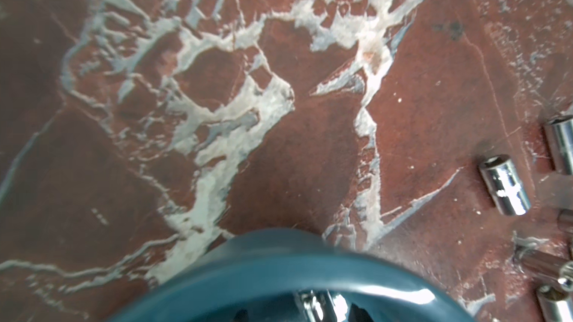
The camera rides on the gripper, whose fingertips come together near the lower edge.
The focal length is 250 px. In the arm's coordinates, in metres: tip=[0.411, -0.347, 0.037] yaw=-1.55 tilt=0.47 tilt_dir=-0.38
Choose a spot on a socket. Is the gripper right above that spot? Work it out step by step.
Socket: pixel (317, 313)
Where the gripper would land: (298, 312)
Offset right in the image: about 0.007 m
Offset up in the image: about 0.000 m
Image right, in the arm's axes = (cos(yaw), sin(yaw)) = (cos(-1.55), sin(-1.55)) = (0.021, -1.000)
Image up, in the arm's axes = (-sin(yaw), cos(yaw)) = (1.000, 0.021)
Move = offset right * image right + offset up * image up = 0.007 * (0.021, -1.000) + 0.000 * (1.000, 0.021) = (0.000, -0.007) m
Target = tip + move = (0.411, -0.347) + (0.000, -0.007) = (0.411, -0.354) m
Distance to move = sqrt(0.000^2 + (-0.007)^2) = 0.007 m
Lined up (within 0.02 m)? 0.007 < 0.02, so yes
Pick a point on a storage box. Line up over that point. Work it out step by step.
Storage box: pixel (272, 264)
Where the gripper would land: (298, 312)
Offset right in the image: about -0.014 m
Offset up in the image: about 0.039 m
Image right, in the arm's axes = (cos(yaw), sin(yaw)) = (cos(-1.55), sin(-1.55)) = (0.021, -1.000)
Image up, in the arm's axes = (-sin(yaw), cos(yaw)) = (1.000, 0.021)
Move = offset right * image right + offset up * image up = -0.014 * (0.021, -1.000) + 0.039 * (1.000, 0.021) = (0.039, 0.015) m
Target = tip + move = (0.411, -0.347) + (0.039, 0.015) = (0.450, -0.332) m
Distance to move = sqrt(0.039^2 + 0.015^2) = 0.042 m
Lined up already (within 0.02 m)? 0.042 >= 0.02, so no
